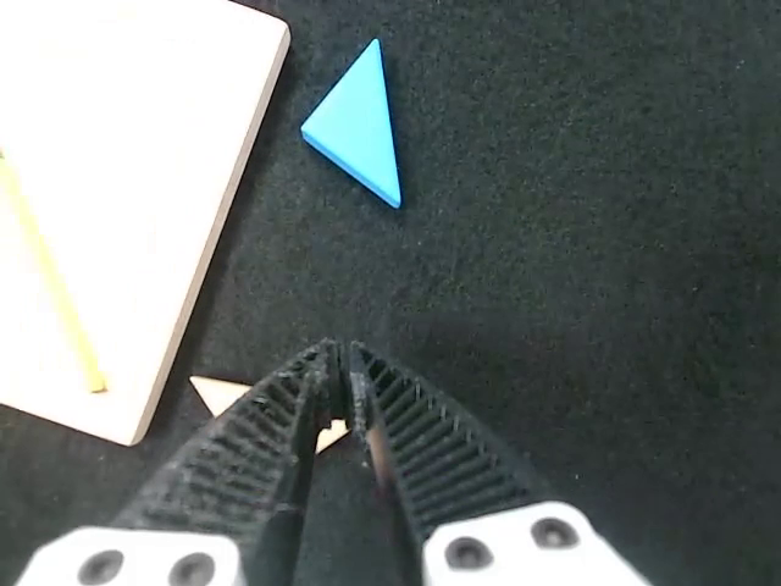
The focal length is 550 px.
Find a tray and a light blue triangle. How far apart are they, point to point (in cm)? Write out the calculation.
Tray: at (136, 182), depth ≈ 14.9 cm
Light blue triangle: at (360, 121), depth ≈ 15.2 cm
Gap across the image ≈ 6.2 cm
Depth gap = 15.2 − 14.9 = 0.3 cm
Total distance = √(gap across the image² + depth gap²) = √(6.2² + 0.3²) = 6.2 cm
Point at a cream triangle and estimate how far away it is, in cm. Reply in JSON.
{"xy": [221, 394], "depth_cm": 14.5}
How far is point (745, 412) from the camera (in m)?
0.158
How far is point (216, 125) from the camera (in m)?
0.151
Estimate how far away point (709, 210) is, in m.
0.164
